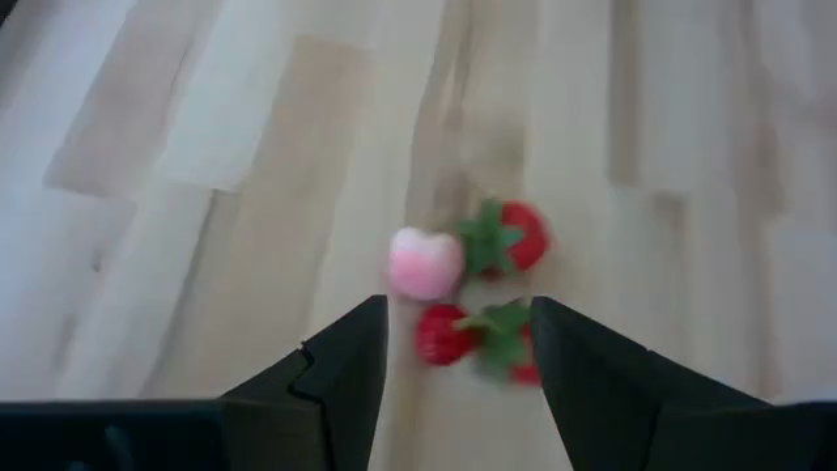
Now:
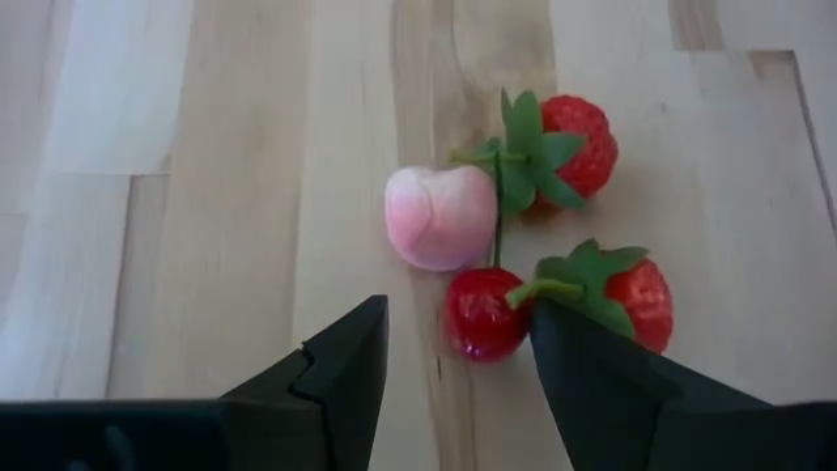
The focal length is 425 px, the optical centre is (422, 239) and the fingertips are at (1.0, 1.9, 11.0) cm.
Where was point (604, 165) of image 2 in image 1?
[537, 251]
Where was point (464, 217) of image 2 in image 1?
[440, 269]
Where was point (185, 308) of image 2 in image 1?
[232, 295]
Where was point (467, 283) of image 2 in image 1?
[435, 311]
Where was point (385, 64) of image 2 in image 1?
[407, 147]
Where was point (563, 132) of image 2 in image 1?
[514, 226]
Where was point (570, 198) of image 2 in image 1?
[512, 268]
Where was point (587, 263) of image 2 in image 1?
[509, 314]
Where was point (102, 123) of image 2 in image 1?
[201, 148]
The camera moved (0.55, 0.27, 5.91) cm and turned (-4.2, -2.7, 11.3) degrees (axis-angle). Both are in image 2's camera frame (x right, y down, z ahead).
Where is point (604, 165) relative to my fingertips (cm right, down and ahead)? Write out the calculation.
Same point in image 1: (537, 251)
Lens distortion: small
Corrected for the turn = (537, 251) rotated by (4.2, 2.7, -11.3) degrees = (556, 195)
Parallax in x = 556 − 604 = -48 px
Pixels from centre = 556 − 422 = 134 px
Depth = (focal length × move right − pixels from centre × move ahead) ÷ parallax = (425 × 0.55 − 134 × 5.91) ÷ (-48) = (233.75 − 791.94) ÷ (-48) = -558.19 ÷ (-48) = 11.6 cm
Right of the camera = (x − centre x) × depth ÷ focal length = (604 − 422) × 11.6 ÷ 425 = 5.0 cm
Down from the camera = (y − centre y) × depth ÷ focal length = (165 − 239) × 11.6 ÷ 425 = -2.0 cm
Offset = (right, down, depth) − fingertips = (5.0, -2.0, 11.6) − (1.0, 1.9, 11.0) = (4.0, -3.9, 0.6) cm
Between the fingers? no
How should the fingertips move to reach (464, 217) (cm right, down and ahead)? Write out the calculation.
Same point in image 1: (440, 269)
Lens distortion: small
Corrected for the turn = (440, 269) rotated by (4.2, 2.7, -11.3) degrees = (462, 232)
Parallax in y = 232 − 217 = 15 px
Pixels from centre = 232 − 239 = -7 px
Depth = (focal length × move down − pixels from centre × move ahead) ÷ parallax = (425 × 0.27 − (-7) × 5.91) ÷ 15 = (114.75 − (-41.37)) ÷ 15 = 156.12 ÷ 15 = 10.4 cm
Right of the camera = (x − centre x) × depth ÷ focal length = (464 − 422) × 10.4 ÷ 425 = 1.0 cm
Down from the camera = (y − centre y) × depth ÷ focal length = (217 − 239) × 10.4 ÷ 425 = -0.5 cm
Offset = (right, down, depth) − fingertips = (1.0, -0.5, 10.4) − (1.0, 1.9, 11.0) = (0.0, -2.4, -0.6) cm
Between the fingers? no
